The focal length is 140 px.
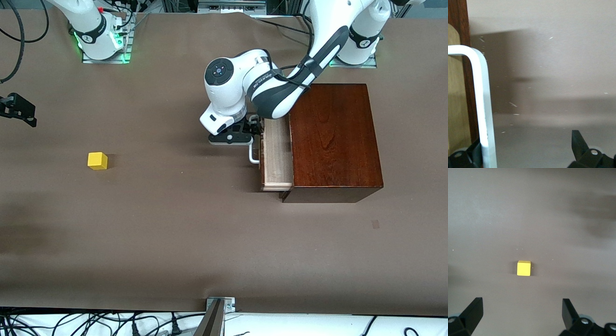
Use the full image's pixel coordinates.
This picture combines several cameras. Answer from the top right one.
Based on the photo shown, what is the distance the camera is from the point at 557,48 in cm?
24.5

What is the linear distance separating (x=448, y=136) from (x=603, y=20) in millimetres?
269

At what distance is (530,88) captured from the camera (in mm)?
264

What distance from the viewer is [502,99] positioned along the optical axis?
27.9 centimetres

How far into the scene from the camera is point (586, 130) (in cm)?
24.9

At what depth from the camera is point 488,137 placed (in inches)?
4.70

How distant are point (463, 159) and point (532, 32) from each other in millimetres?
218

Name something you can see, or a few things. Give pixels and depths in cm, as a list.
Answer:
- handle [484,105]: 11.5 cm

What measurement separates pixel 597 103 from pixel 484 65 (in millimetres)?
208

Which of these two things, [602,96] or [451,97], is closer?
[451,97]

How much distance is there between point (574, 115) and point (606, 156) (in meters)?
0.159

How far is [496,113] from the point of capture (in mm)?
286

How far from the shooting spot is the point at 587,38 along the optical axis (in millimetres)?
232

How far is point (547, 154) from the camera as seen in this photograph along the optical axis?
272 millimetres

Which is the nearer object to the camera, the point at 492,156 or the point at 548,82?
the point at 492,156

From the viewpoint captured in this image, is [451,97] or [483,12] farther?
[483,12]

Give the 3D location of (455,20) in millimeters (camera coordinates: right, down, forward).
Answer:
(-77, -64, 142)

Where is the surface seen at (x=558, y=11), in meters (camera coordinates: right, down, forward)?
(0.046, -0.128, 0.238)
